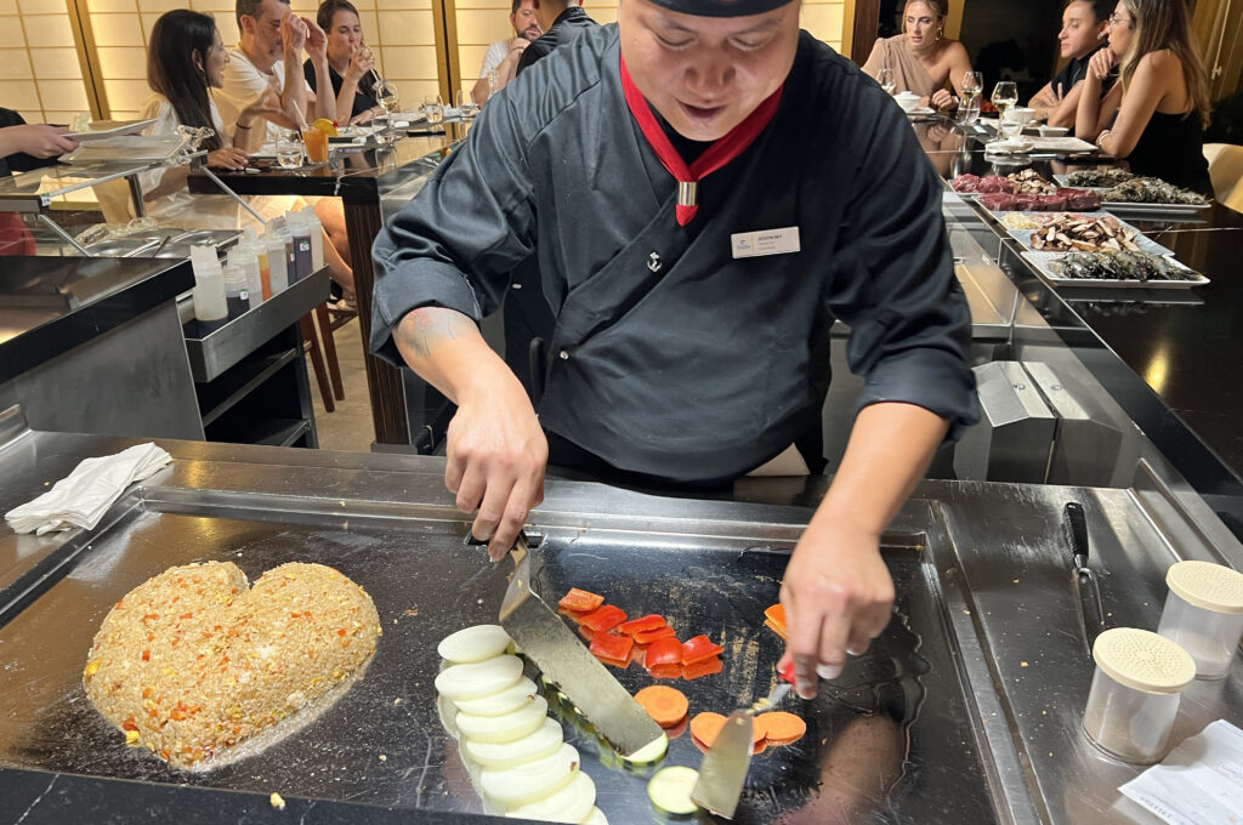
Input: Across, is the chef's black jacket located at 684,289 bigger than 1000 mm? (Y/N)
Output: N.
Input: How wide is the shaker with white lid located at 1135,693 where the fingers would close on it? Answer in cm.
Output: Approximately 7.9 cm.
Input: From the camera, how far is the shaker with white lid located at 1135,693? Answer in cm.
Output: Approximately 110.1 cm.
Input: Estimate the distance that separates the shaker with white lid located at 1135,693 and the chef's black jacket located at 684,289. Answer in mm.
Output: Approximately 607 mm.
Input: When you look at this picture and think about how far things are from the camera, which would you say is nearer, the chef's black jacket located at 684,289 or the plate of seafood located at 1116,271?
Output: The chef's black jacket.
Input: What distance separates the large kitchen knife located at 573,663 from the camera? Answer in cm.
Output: Approximately 121.2 cm.
